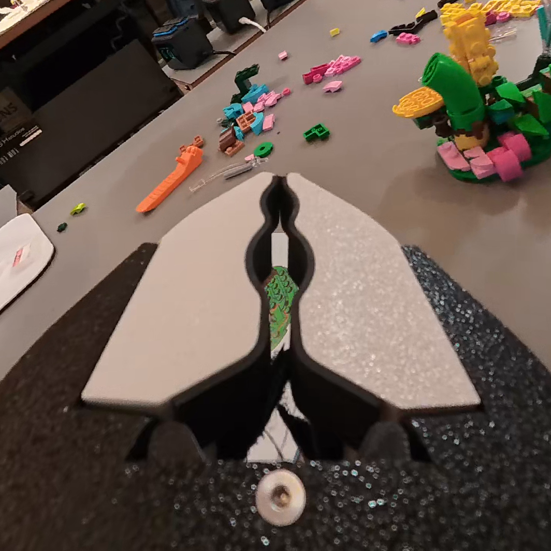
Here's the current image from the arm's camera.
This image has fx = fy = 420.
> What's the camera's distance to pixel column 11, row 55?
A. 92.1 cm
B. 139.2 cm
B
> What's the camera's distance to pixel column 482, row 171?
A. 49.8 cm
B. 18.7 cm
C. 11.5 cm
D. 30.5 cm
B
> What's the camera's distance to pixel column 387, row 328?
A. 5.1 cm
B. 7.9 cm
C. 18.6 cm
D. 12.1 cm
B
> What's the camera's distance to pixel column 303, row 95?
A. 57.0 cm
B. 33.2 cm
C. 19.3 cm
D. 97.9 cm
B
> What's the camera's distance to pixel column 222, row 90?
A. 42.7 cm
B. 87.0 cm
A
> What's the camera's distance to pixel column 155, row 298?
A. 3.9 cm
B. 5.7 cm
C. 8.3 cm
C
